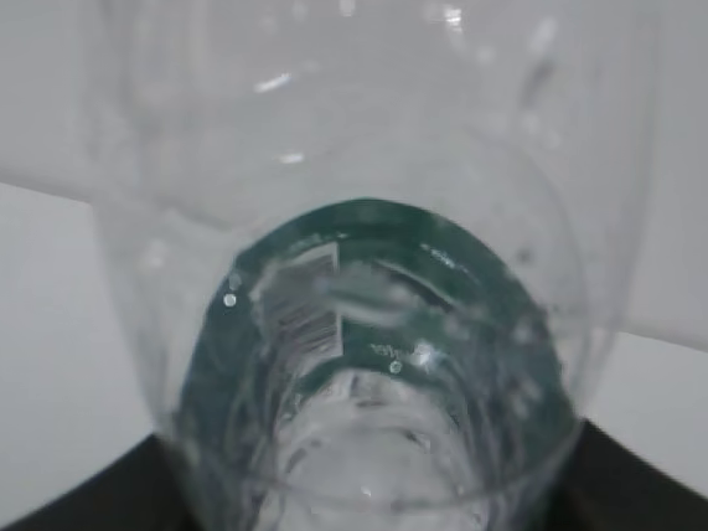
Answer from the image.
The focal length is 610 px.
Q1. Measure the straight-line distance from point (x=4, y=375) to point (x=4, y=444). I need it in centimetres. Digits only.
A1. 5

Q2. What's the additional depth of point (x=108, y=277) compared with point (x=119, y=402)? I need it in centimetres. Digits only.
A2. 9

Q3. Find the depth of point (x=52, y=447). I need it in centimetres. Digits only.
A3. 31

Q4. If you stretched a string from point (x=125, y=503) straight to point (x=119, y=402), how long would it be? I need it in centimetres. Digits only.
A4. 29

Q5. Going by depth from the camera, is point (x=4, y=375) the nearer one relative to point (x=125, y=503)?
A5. No

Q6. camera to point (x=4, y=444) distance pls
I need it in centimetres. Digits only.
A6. 31

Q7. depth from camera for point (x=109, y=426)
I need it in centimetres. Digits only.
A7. 33

